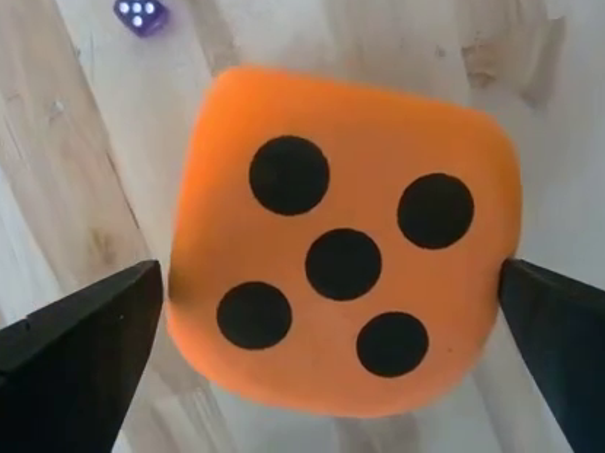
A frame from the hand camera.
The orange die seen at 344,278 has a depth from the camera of 98 mm.
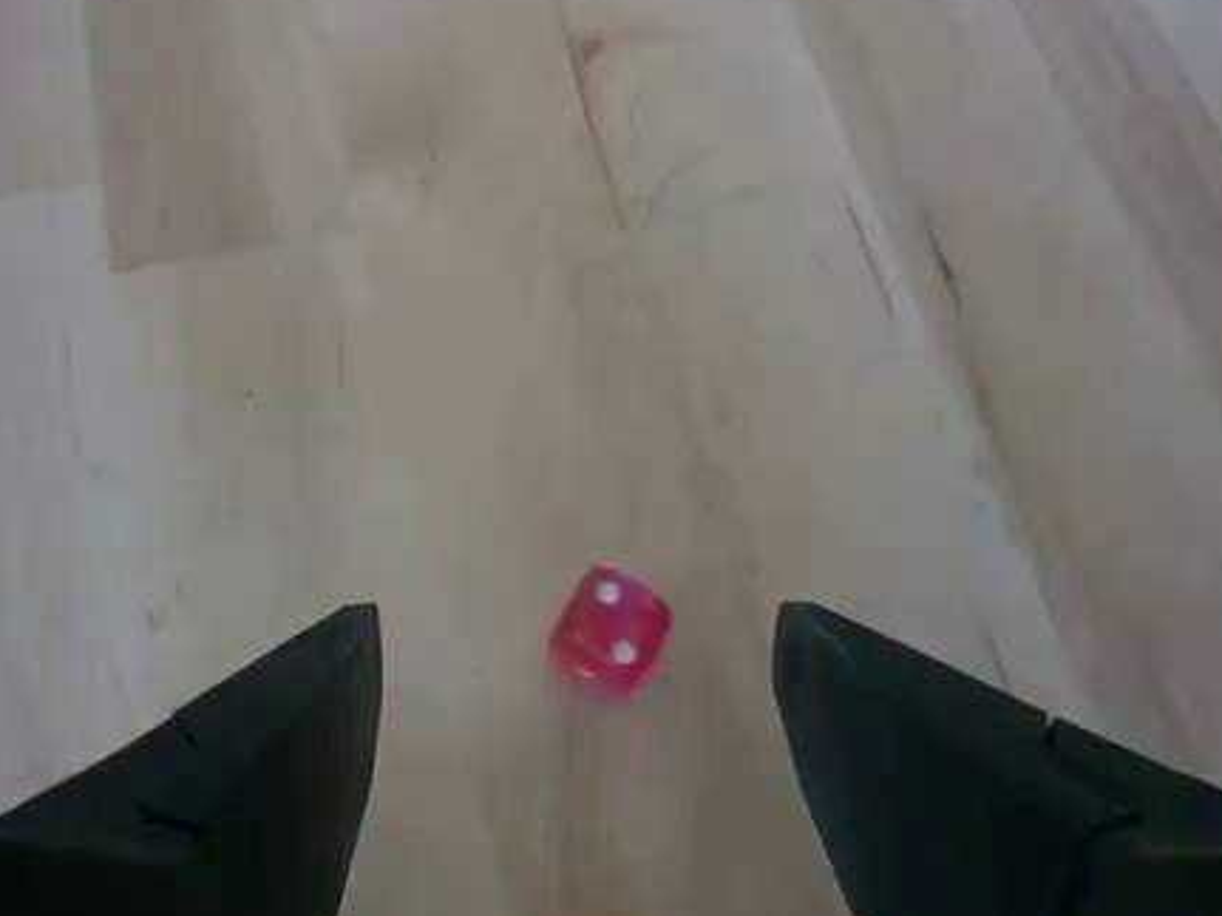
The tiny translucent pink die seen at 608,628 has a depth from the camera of 130 mm.
